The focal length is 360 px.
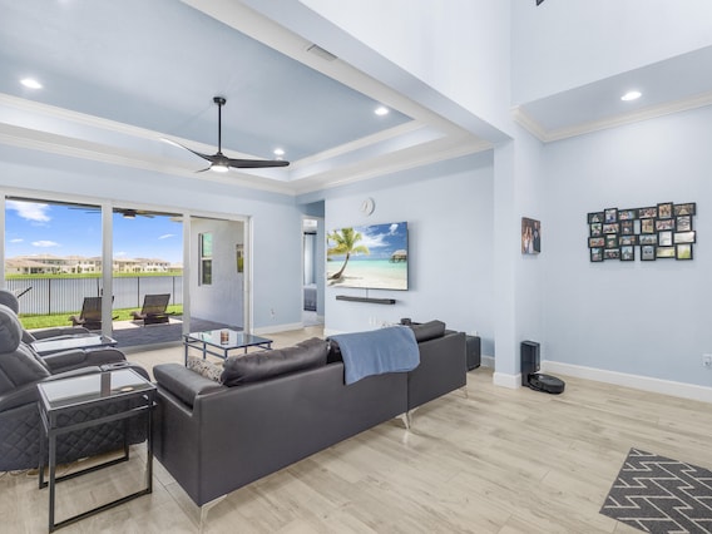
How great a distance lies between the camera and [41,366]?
95.0 inches

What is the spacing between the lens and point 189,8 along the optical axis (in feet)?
8.64

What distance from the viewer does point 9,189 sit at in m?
4.62

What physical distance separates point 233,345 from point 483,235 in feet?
11.3

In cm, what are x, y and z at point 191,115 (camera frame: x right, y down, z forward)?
(-208, -191, 454)

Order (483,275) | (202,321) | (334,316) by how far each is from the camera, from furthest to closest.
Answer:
1. (202,321)
2. (334,316)
3. (483,275)

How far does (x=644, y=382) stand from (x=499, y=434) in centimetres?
220

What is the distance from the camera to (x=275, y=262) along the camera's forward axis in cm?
729

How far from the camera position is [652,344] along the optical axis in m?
3.81

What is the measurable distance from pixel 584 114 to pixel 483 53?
146 cm

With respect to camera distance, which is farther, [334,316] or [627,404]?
[334,316]

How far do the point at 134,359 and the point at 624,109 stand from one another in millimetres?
6935

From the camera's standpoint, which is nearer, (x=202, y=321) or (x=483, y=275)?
(x=483, y=275)

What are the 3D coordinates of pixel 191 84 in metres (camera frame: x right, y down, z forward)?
(-1.71, -1.90, 3.73)

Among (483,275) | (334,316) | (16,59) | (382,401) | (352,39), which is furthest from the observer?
(334,316)

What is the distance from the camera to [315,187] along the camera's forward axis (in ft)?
23.4

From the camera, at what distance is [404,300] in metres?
5.71

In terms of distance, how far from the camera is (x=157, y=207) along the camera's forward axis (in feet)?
19.0

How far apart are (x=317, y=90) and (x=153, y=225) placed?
390 centimetres

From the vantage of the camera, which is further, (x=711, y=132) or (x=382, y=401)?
(x=711, y=132)

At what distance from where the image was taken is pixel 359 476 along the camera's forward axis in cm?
229

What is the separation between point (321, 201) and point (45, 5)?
5.10m

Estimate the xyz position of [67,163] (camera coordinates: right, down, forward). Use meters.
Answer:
(-3.97, -1.42, 4.94)
